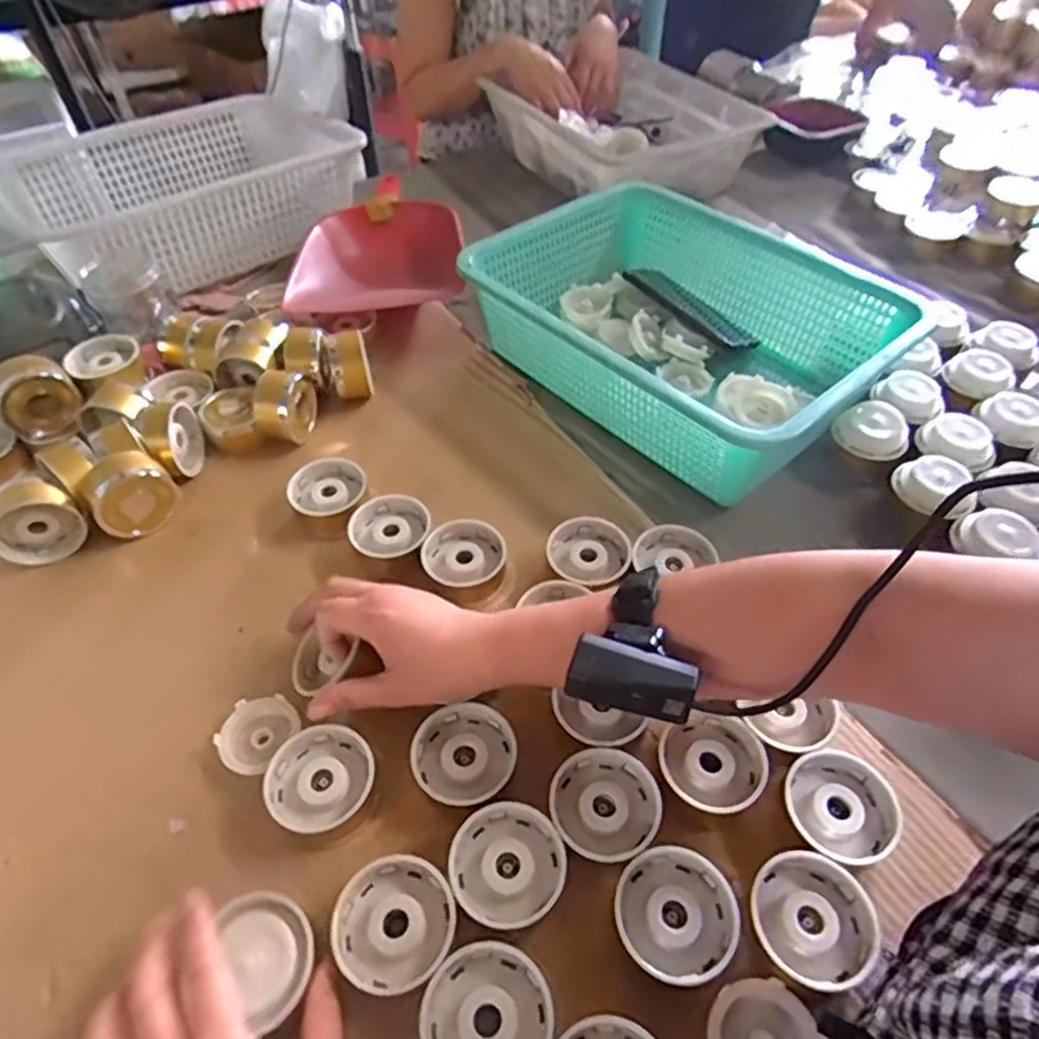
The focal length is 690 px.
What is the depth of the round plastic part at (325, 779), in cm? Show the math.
Edges: (263, 779), (374, 779)
Actual span ≈ 7.3 cm
Span in the image = 374 - 263 = 111 px
Depth = focal length × actual span / span in the image = 690 × 7.3 / 111 = 45.4 cm
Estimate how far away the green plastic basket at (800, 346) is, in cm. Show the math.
Edges: (486, 237), (805, 451)
Actual span ≈ 38.3 cm
Span in the image = √((805 - 486)² + (451 - 237)²) = 384 px
Depth = focal length × actual span / span in the image = 690 × 38.3 / 384 = 68.8 cm
